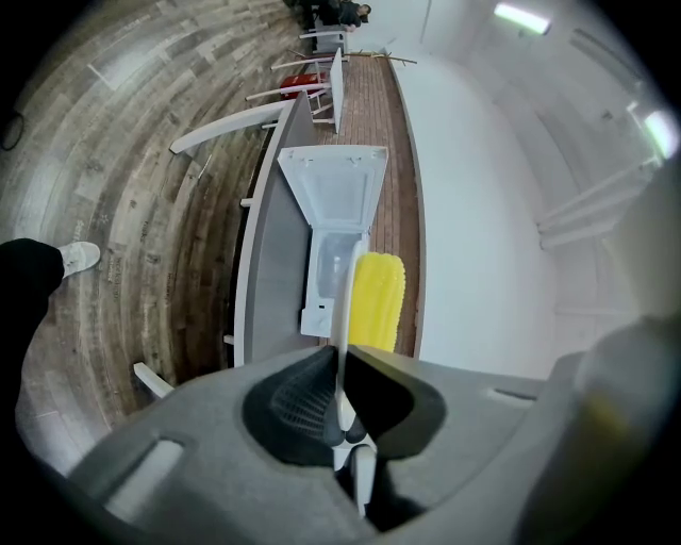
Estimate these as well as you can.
Which of the surface at (300, 177) and the corn at (375, 303) is at the greater distance from the camera?
A) the surface at (300, 177) B) the corn at (375, 303)
-> A
Distance of the surface at (396, 154) from the lens?
A) 21.9in B) 48.0in
-> B
Compare the surface at (298, 145) with the surface at (454, 183): which one is closer to the camera?
A) the surface at (454, 183) B) the surface at (298, 145)
-> B
